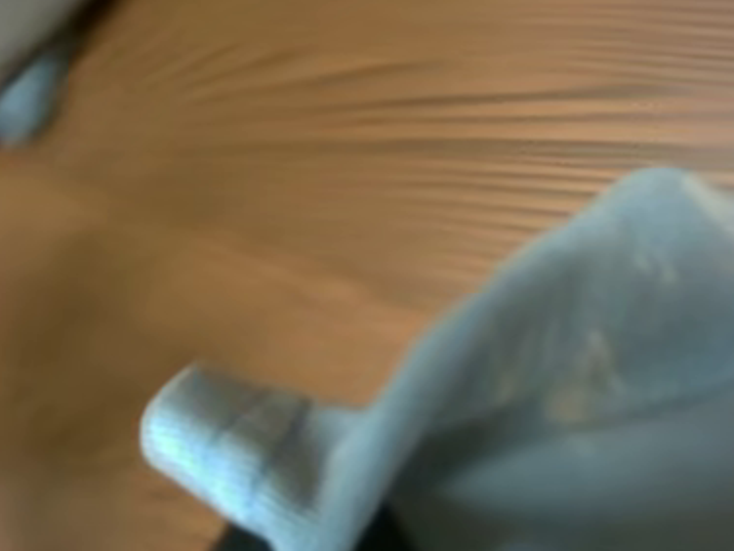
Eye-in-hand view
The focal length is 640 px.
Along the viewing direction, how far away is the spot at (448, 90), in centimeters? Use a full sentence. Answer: From where the picture was taken, the spot at (448, 90) is about 31 cm away.
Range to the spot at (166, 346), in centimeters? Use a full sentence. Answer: The range from the camera to the spot at (166, 346) is 40 cm.
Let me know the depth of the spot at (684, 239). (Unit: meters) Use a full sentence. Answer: Looking through the camera, the spot at (684, 239) is about 0.26 m away.
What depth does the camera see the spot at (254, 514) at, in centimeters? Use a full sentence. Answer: The range from the camera to the spot at (254, 514) is 7 cm.
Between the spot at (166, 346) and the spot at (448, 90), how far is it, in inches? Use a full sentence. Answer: The segment joining the spot at (448, 90) and the spot at (166, 346) has a length of 9 in.
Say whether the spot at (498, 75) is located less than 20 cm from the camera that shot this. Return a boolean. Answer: false
